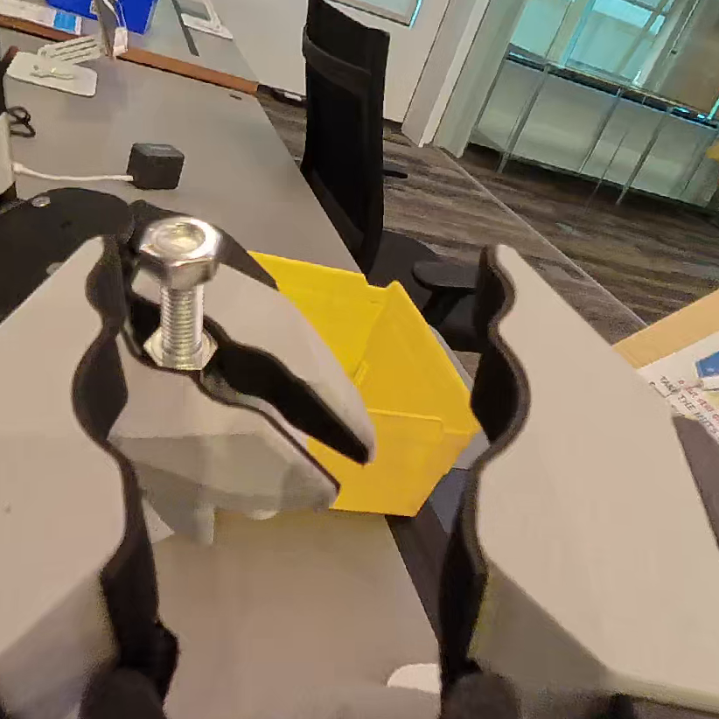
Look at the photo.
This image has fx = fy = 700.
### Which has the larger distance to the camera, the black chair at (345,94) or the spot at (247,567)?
black chair at (345,94)

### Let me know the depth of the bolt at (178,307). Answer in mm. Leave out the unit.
158

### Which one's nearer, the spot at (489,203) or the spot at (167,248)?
spot at (167,248)

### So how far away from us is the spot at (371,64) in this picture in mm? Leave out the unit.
1161

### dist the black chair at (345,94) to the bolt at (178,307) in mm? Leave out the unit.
1234

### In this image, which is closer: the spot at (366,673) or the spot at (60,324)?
spot at (60,324)

